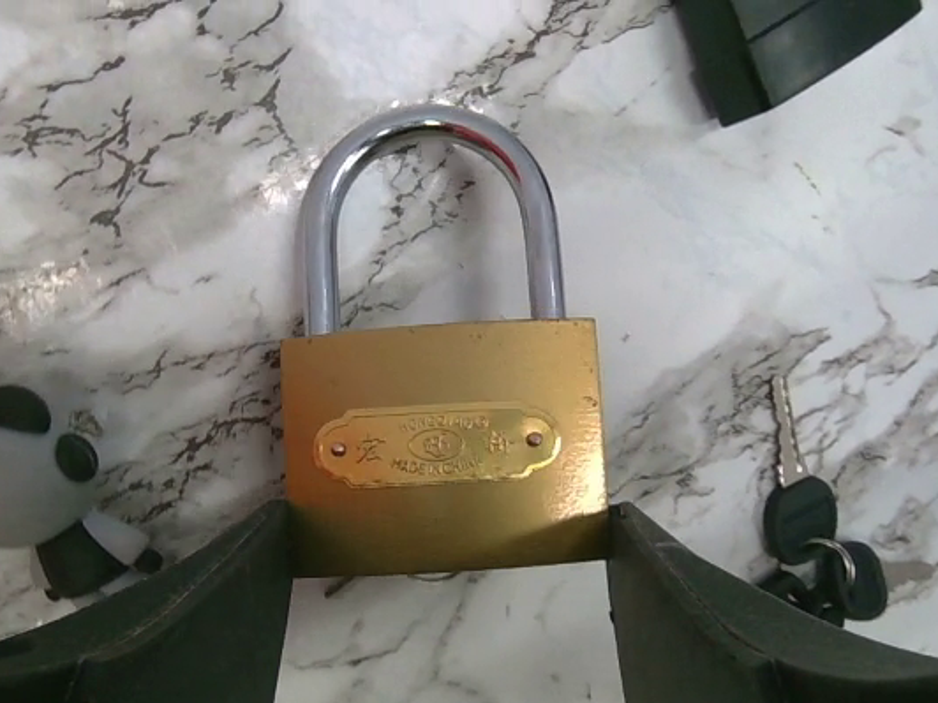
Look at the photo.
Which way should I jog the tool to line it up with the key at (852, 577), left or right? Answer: right
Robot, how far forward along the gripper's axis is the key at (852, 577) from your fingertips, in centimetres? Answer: 2.7 centimetres
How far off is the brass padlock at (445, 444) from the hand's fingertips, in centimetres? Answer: 1.9 centimetres
